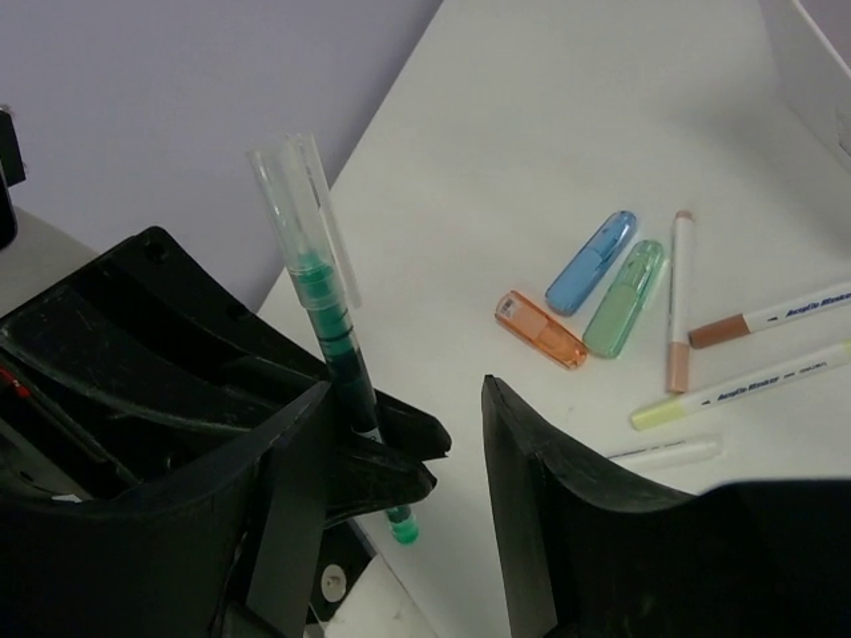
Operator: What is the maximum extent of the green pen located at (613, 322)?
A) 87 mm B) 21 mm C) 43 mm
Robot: A
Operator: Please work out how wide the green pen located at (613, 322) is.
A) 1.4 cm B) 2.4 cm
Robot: B
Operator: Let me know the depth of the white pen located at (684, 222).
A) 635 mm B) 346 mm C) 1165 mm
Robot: B
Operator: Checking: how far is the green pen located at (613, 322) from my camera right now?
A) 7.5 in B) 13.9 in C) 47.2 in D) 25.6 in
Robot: B
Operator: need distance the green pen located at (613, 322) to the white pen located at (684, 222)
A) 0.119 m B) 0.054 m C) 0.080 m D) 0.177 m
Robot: C
